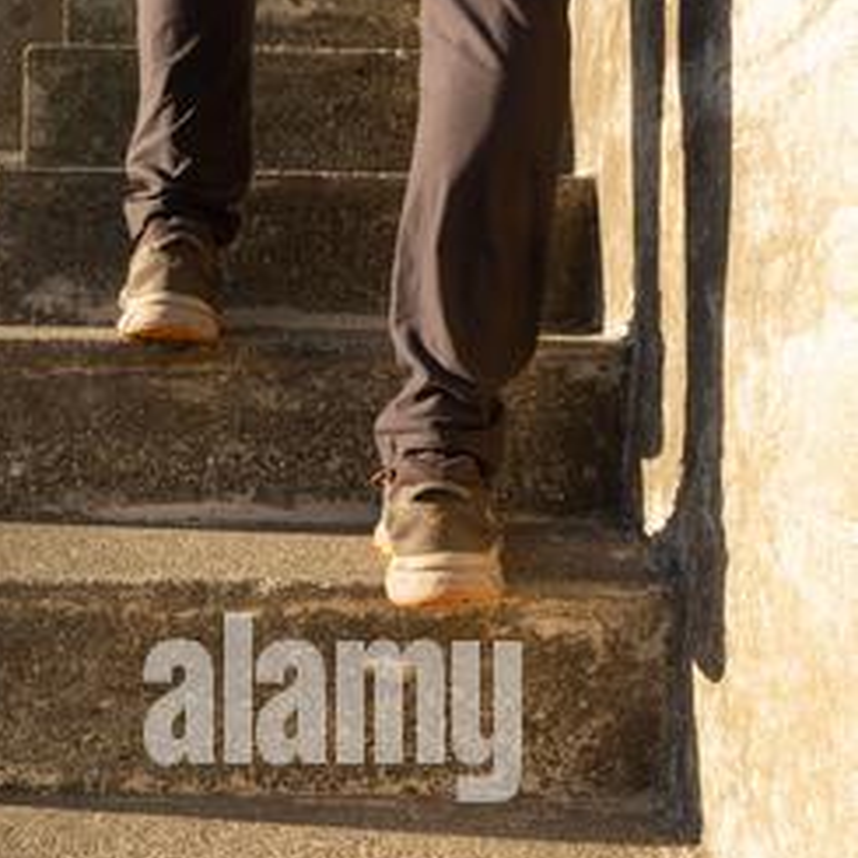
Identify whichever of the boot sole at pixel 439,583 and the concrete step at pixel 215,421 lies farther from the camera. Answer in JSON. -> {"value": "concrete step"}
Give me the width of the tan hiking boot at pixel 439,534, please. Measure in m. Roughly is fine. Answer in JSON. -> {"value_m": 0.1}
